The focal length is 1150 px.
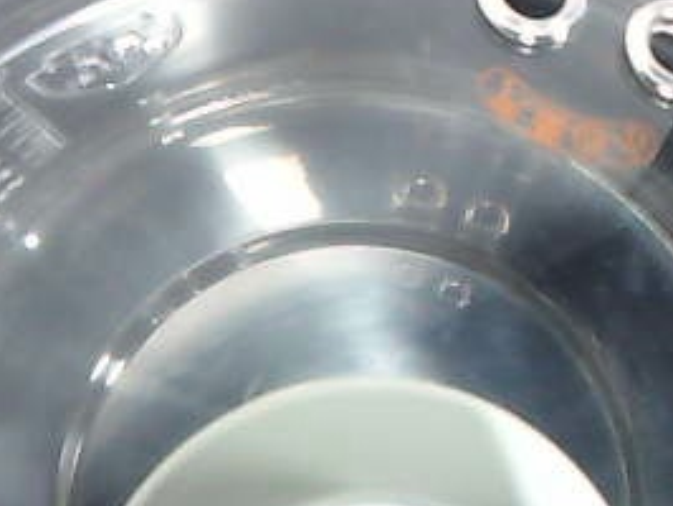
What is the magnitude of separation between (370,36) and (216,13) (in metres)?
0.02

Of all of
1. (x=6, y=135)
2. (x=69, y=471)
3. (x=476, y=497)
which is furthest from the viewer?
(x=69, y=471)

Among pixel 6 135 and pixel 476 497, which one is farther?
pixel 6 135

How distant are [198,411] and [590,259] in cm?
9.8

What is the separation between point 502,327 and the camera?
10.66 inches

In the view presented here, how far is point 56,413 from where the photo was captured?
0.26m

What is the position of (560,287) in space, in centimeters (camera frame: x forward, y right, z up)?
(26.6, 5.3, -0.8)

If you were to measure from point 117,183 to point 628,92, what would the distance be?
0.357 feet

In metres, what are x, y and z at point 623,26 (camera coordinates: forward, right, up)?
(0.158, 0.040, 0.031)

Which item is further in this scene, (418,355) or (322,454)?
(418,355)

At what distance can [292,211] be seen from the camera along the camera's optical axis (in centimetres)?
26.0

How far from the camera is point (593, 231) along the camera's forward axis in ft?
0.84

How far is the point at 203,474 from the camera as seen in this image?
130 mm

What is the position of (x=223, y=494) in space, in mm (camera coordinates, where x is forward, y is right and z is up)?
(126, -12, -27)

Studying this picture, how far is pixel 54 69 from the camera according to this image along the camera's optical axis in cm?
19.0

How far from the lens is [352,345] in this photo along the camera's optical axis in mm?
272

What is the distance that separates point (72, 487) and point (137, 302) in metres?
0.04

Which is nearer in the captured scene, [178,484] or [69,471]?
[178,484]

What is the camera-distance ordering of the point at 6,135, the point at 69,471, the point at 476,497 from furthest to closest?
the point at 69,471 > the point at 6,135 > the point at 476,497

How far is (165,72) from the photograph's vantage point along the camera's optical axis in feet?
0.64

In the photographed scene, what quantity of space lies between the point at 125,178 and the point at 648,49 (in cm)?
11.2

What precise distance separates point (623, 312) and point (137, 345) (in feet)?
0.37

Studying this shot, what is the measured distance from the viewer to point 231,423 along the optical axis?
0.429 ft
